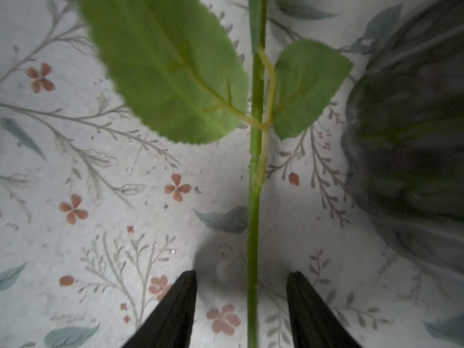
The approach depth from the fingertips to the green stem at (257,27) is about 4.4 cm.
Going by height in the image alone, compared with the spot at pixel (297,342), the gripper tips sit higher.
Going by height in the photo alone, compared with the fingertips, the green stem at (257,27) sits higher.
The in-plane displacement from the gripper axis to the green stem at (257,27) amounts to 0.5 cm right and 10.2 cm up.
